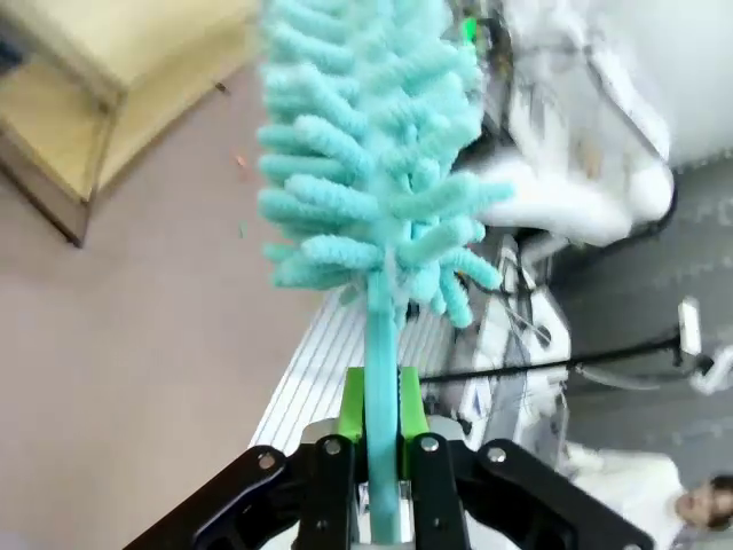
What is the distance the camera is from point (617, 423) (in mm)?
2251

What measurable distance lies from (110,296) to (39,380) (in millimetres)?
158

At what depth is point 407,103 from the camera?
0.376 ft

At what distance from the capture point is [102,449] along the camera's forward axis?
0.440 m

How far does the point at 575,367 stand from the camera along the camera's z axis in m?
0.623

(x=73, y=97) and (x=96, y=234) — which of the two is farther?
(x=96, y=234)

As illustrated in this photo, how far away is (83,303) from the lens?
47.0 cm

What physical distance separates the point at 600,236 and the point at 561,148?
22.6 cm

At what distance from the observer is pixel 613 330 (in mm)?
2846

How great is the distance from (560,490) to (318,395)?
2.649 ft

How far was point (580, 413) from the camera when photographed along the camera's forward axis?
253.9 centimetres

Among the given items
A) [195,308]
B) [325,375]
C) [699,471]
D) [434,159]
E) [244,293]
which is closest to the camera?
[434,159]

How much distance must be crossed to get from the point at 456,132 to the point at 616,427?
283.8 cm

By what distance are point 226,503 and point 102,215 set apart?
57.2 cm

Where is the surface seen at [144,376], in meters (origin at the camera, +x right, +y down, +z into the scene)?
(-0.307, 0.132, 0.510)

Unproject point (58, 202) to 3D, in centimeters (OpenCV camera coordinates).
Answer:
(-43.4, -11.1, 46.6)

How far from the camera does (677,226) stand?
2822 mm

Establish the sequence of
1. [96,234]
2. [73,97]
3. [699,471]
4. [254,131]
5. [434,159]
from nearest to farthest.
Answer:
[434,159] < [73,97] < [96,234] < [254,131] < [699,471]

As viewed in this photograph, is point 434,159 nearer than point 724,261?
Yes

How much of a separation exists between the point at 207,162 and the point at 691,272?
3.303 metres

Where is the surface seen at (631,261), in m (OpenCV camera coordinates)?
(2.267, -0.167, 3.064)

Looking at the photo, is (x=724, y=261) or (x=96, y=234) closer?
(x=96, y=234)

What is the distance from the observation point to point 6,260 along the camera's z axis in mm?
400
